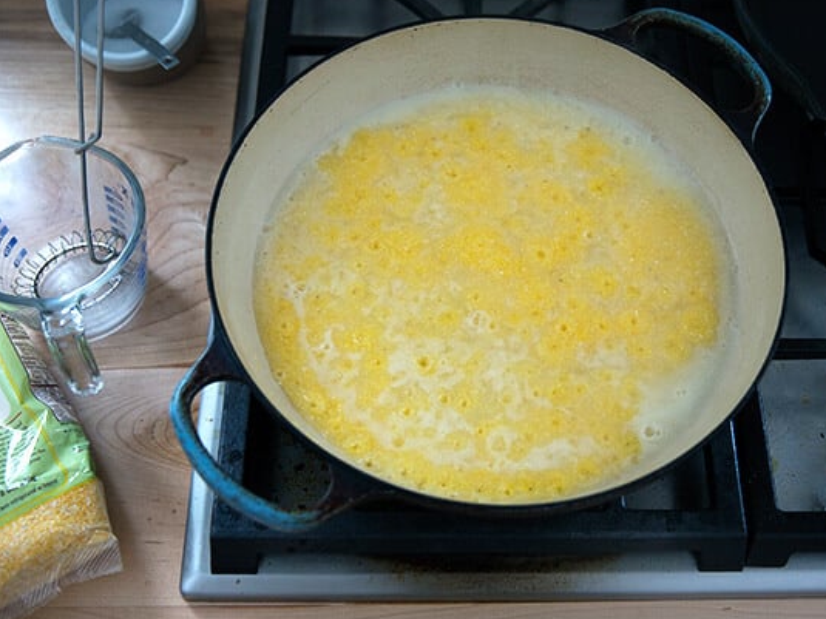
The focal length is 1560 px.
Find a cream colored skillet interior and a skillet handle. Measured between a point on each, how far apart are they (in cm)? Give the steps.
Cream colored skillet interior: at (519, 70), depth ≈ 101.7 cm
Skillet handle: at (223, 479), depth ≈ 80.4 cm
Difference across the image ≈ 28.9 cm
Depth difference = 101.7 - 80.4 = 21.3 cm
Total distance = √(difference across the image² + depth difference²) = √(28.9² + 21.3²) = 35.9 cm
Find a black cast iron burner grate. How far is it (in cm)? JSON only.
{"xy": [470, 537], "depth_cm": 89.3}
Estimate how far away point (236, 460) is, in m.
0.91
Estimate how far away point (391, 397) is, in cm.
93.0
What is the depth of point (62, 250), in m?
1.00
